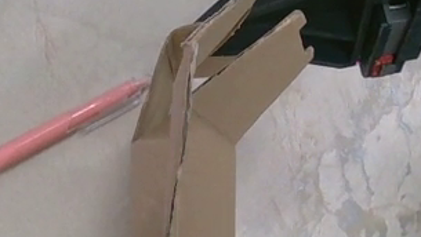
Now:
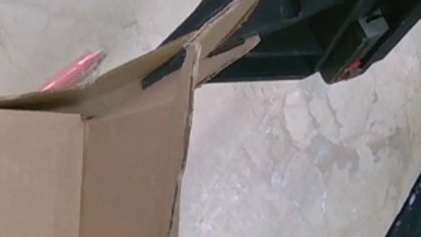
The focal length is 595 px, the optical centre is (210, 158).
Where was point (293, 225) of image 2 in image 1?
out of view
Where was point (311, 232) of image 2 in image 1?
out of view
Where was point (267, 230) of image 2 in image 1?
out of view
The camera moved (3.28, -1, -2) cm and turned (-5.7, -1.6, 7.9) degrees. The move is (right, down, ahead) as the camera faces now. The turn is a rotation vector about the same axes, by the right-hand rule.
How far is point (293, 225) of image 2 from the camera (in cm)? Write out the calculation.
Same point in image 1: out of view, so can't triangulate
Depth by eye ≈ 43.7 cm
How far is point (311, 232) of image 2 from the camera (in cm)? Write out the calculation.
Same point in image 1: out of view, so can't triangulate
Depth by eye ≈ 44.2 cm
